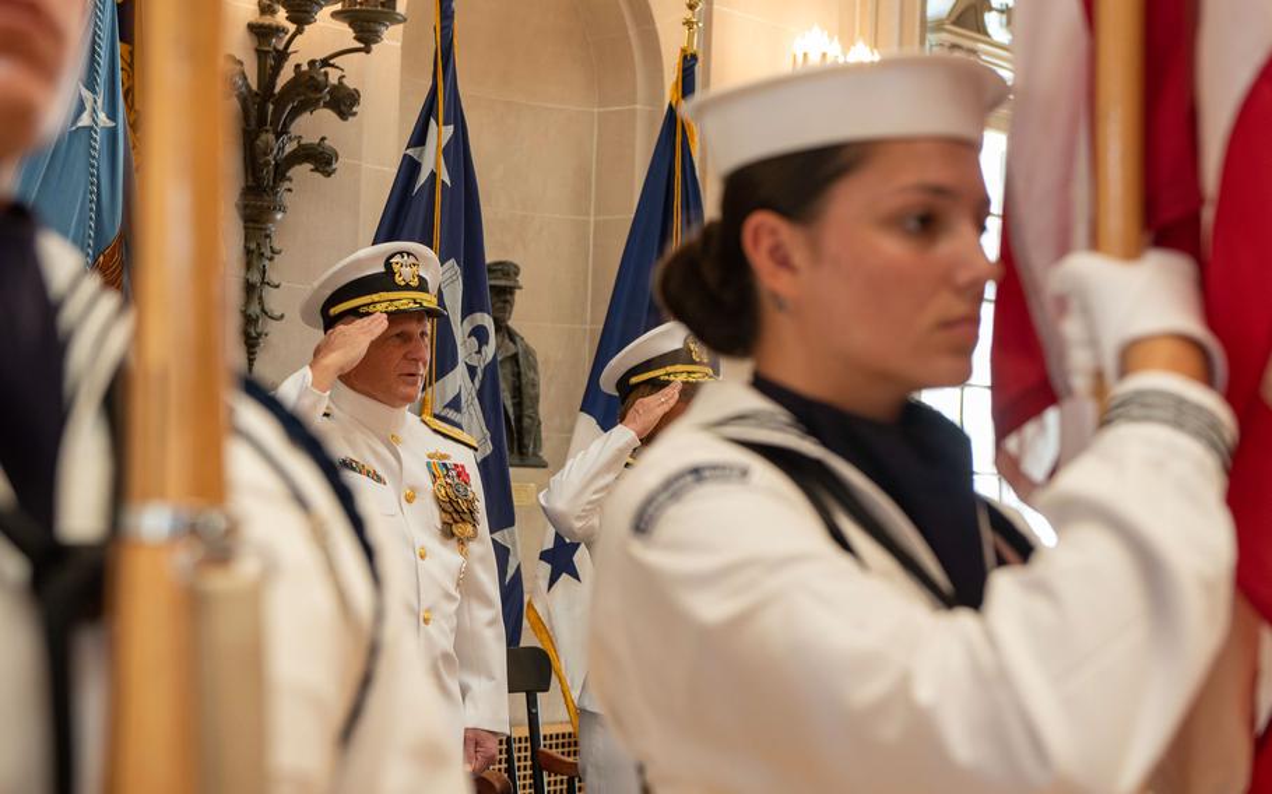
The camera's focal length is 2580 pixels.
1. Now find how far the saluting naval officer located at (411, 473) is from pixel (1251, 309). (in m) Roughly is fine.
2.0 metres
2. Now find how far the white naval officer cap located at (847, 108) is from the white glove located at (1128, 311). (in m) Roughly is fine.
0.3 metres
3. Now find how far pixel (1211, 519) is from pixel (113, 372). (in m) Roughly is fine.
0.9 metres
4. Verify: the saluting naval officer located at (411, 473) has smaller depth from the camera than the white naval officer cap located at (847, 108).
no
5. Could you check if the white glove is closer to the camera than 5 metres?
yes
